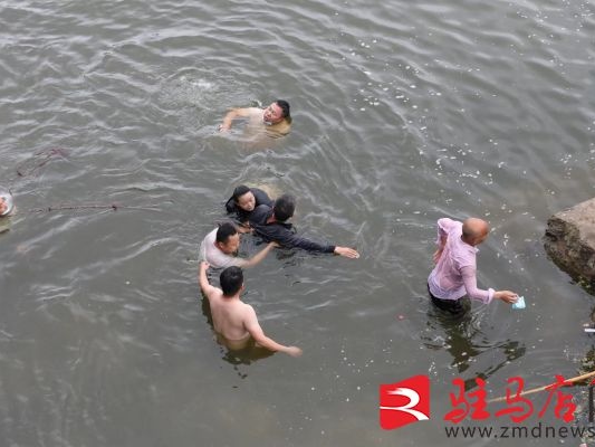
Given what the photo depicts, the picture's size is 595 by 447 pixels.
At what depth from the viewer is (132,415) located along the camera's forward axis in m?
7.79

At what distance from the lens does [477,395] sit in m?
8.01

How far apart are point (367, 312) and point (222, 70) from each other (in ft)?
21.0

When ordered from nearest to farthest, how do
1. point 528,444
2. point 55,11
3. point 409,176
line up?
point 528,444 → point 409,176 → point 55,11

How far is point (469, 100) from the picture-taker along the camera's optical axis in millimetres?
12380

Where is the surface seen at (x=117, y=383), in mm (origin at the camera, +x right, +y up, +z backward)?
(-2249, -2005, -8104)

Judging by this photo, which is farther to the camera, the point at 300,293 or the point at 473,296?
the point at 300,293

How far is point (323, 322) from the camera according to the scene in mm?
8836

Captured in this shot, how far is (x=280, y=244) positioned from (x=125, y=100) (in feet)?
15.9

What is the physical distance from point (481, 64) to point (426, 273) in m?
5.75

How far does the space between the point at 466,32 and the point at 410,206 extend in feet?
18.0

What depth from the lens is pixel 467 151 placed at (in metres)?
11.3

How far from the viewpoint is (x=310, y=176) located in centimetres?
1092

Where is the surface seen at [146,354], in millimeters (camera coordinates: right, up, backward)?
(-1966, -1711, -8447)

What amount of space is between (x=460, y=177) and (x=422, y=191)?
77 centimetres

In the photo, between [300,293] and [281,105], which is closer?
[300,293]

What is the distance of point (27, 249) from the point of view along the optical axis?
9.75 m

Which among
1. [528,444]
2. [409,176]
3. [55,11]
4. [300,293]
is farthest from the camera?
[55,11]

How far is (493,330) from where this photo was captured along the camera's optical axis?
8.74 meters

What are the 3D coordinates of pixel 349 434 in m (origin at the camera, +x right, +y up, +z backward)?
(0.62, -2.47, -7.61)

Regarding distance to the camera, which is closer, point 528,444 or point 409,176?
point 528,444

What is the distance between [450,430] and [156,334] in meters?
3.96

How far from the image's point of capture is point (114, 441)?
7.54 meters
